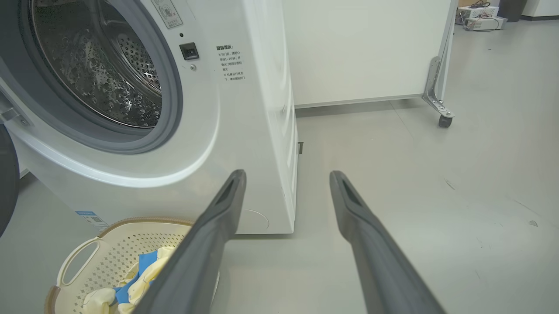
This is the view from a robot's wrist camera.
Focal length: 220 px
Find the depth of the caster at pixel (445, 121). (Unit: cm) Around 79.1 centimeters
For this image, is the camera closer to the gasket at pixel (172, 109) or not, when compared with the white panel at pixel (362, 48)? (yes/no) Yes
What's the distance to the spot at (507, 166) from the camera position? (Unit: cm) Around 60.9 centimeters
Guess how far the spot at (201, 58) is from the lens. (Unit: cm) Around 28.8 centimeters
Please tell me whether the spot at (393, 103) or the spot at (308, 226) is farther from the camera. The spot at (393, 103)
